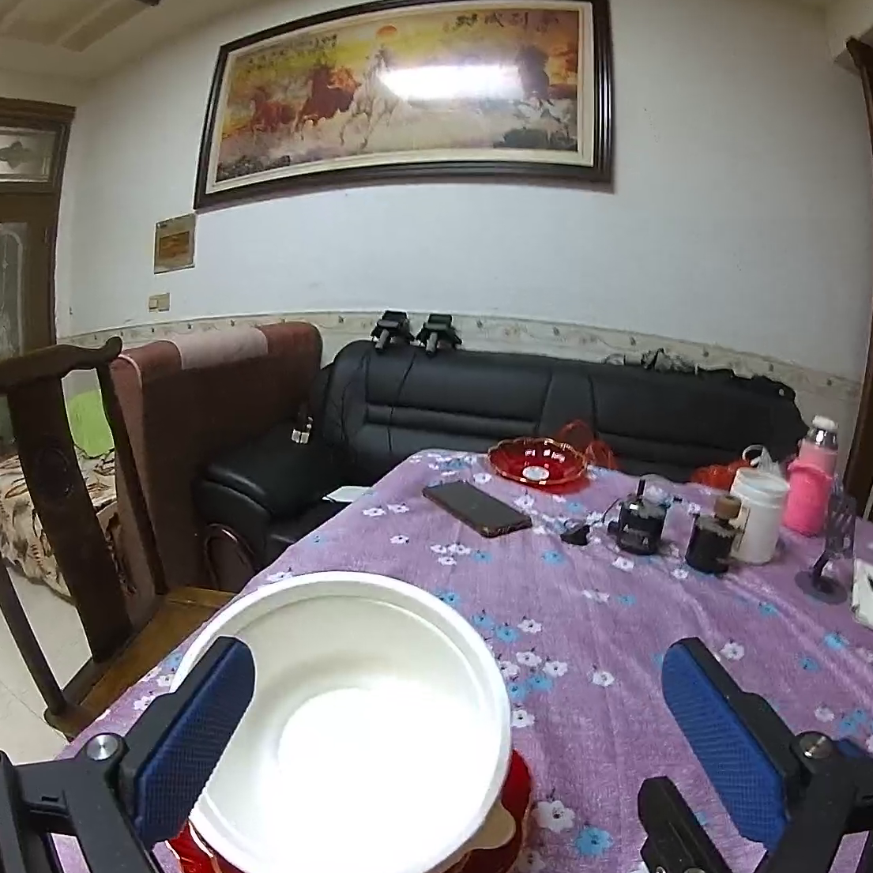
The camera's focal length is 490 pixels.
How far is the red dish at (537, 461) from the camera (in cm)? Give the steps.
Actual size ≈ 17.2 cm
Edge pixels: (489, 450), (588, 474)
Apparent size = √((588 - 489)² + (474 - 450)²) = 102 px
Distance from the camera = focal length · actual size / apparent size = 490 · 17.2 / 102 = 82.6 cm
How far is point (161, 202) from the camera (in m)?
1.86
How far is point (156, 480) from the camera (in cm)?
120.0
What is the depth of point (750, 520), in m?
0.54
